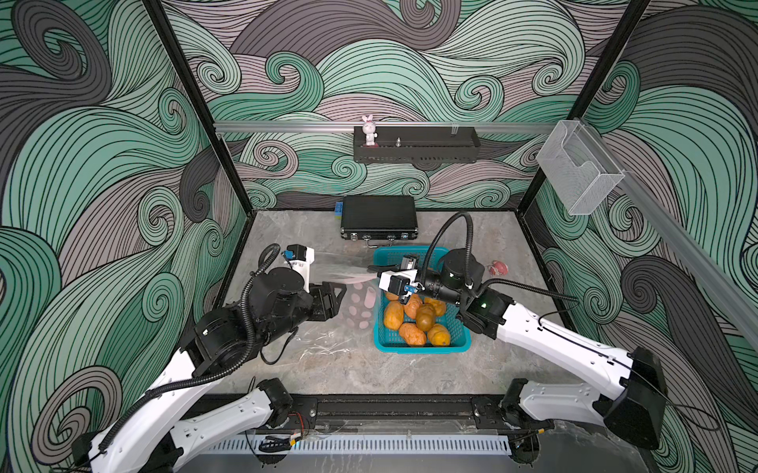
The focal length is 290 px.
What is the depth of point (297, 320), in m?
0.49
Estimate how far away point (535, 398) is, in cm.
60.2
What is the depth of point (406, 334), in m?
0.84
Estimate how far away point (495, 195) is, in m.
1.23
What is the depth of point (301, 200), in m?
1.24
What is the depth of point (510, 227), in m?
1.19
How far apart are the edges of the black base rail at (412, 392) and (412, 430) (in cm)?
8.5
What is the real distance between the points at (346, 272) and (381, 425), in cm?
43.1
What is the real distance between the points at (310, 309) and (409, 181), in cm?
78.8
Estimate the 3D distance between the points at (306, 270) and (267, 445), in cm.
52.9
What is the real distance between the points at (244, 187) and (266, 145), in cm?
24.5
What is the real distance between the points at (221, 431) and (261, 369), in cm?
29.9
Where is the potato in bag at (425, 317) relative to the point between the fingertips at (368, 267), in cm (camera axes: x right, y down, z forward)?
16.2, 17.0, 20.0
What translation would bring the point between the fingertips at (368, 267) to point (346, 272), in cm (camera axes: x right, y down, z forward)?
-4.8, 1.3, 0.1
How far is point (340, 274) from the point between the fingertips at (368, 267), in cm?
6.2
